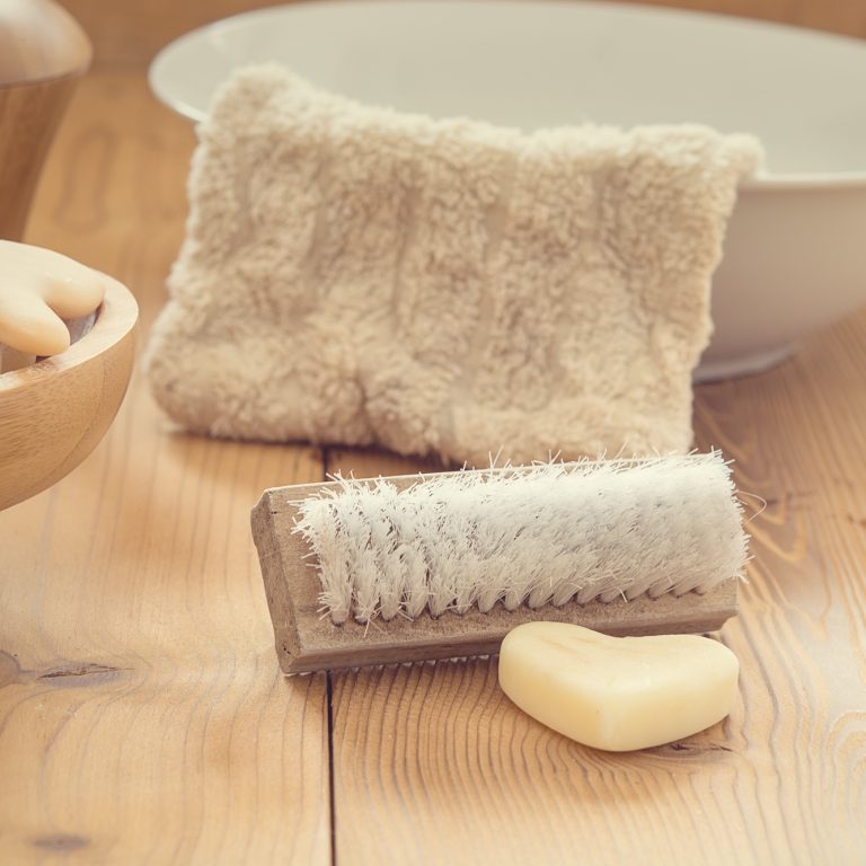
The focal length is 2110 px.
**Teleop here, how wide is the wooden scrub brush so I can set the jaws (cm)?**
4 centimetres.

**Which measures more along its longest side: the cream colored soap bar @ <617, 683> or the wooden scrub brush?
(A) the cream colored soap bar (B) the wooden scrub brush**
(B)

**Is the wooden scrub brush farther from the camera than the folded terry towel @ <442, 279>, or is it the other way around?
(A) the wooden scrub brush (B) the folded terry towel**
(B)

